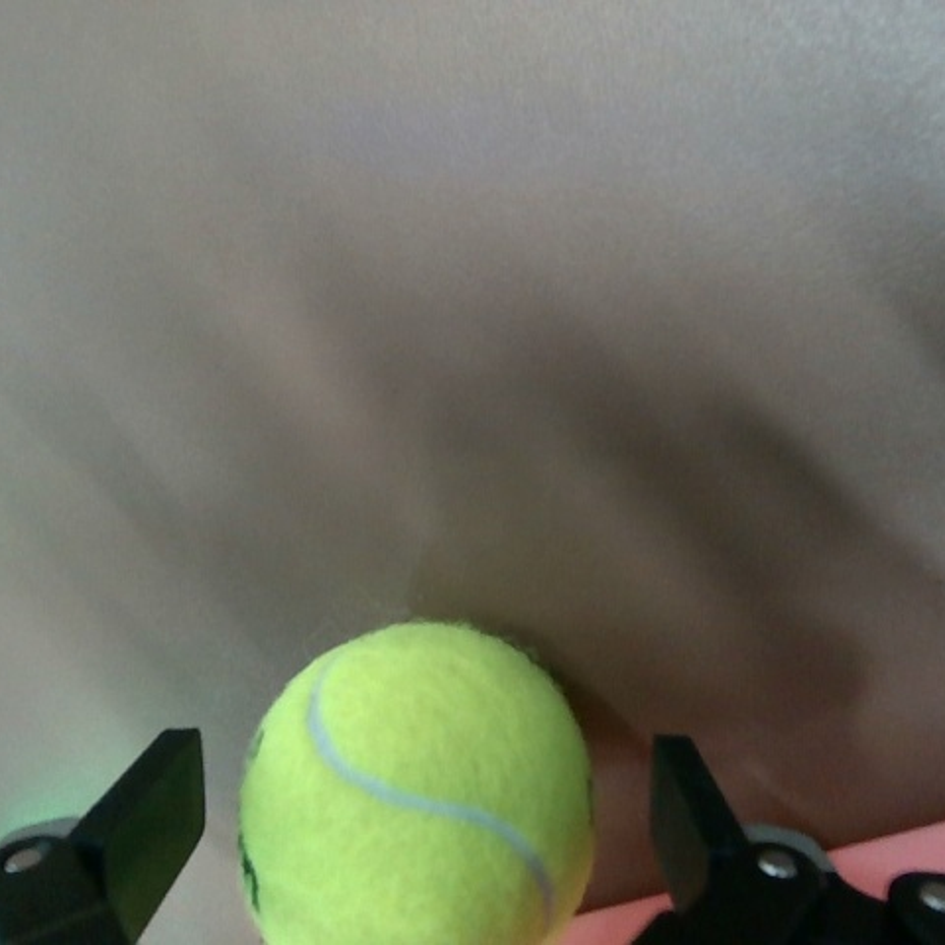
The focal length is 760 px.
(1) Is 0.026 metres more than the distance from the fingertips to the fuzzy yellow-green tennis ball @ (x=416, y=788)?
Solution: No
